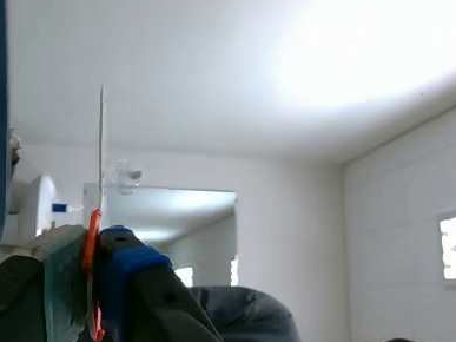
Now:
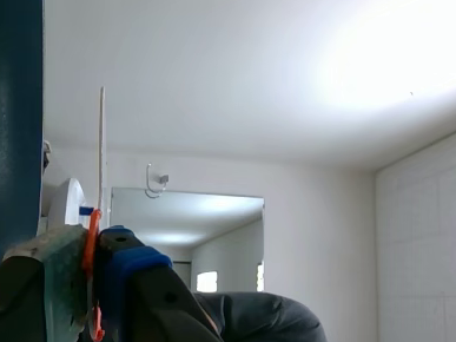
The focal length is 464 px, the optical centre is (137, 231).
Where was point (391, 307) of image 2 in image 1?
[361, 297]
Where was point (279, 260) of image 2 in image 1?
[254, 254]
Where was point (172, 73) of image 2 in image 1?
[142, 68]
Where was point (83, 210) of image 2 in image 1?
[55, 207]
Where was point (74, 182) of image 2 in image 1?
[46, 179]
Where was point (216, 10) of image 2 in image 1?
[184, 4]
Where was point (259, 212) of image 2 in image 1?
[232, 207]
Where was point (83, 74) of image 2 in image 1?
[52, 70]
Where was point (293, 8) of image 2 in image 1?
[261, 3]
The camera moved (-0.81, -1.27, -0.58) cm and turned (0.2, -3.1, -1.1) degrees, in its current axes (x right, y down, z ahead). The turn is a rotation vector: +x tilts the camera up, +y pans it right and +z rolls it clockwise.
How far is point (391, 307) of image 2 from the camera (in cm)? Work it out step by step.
Match in image 1: (361, 297)
Lens distortion: small
Corrected for the turn = (361, 297) rotated by (-0.2, 3.1, 1.1) degrees = (392, 305)
Shift in y = 305 - 307 = -2 px, too small to triangulate
Estimated depth ~ 266.8 cm
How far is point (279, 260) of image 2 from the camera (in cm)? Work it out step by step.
Match in image 1: (254, 254)
Lens distortion: small
Corrected for the turn = (254, 254) rotated by (-0.2, 3.1, 1.1) degrees = (281, 259)
Shift in x = 281 - 279 = 2 px, too small to triangulate
Estimated depth ~ 285.9 cm
